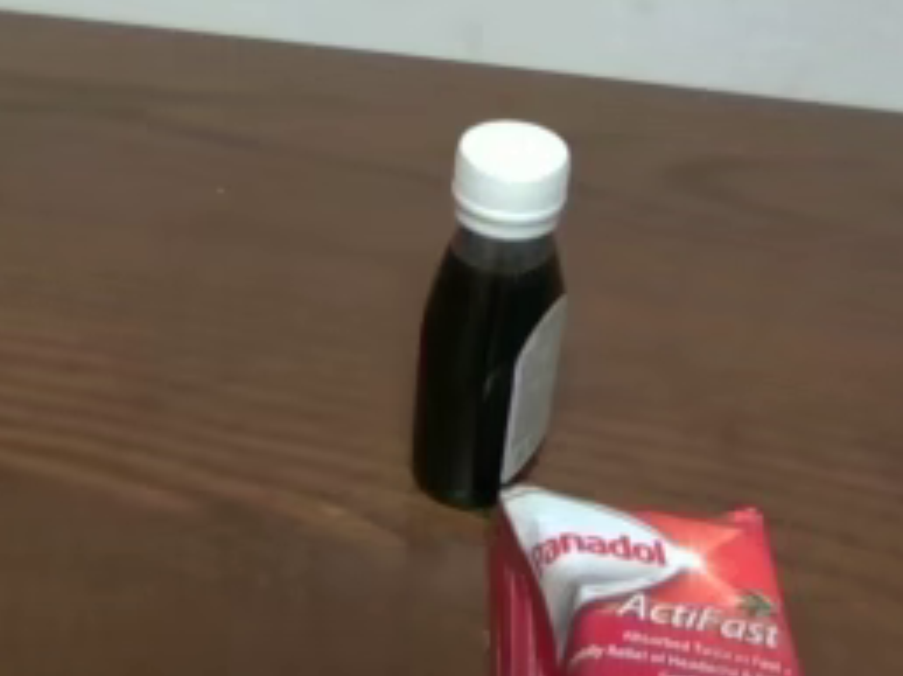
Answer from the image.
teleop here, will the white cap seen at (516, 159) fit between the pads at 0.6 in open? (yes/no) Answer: No
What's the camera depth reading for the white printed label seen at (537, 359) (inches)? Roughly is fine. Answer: 13 in
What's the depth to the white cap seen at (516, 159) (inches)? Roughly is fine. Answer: 12 in
